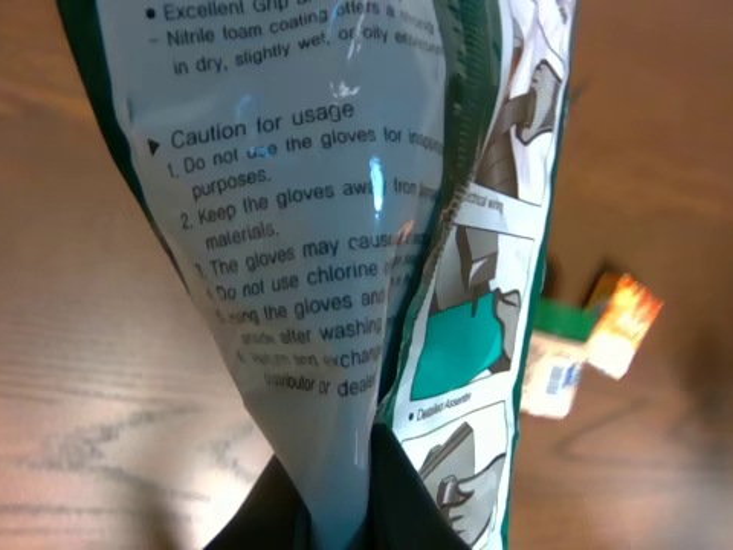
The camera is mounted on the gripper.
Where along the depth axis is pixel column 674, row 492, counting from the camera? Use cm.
51.8

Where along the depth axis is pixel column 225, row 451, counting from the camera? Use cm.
35.4

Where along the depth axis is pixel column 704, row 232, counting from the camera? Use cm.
48.7

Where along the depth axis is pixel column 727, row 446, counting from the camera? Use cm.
53.5

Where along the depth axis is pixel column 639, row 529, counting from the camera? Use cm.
50.8

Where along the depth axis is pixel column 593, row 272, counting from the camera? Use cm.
44.6

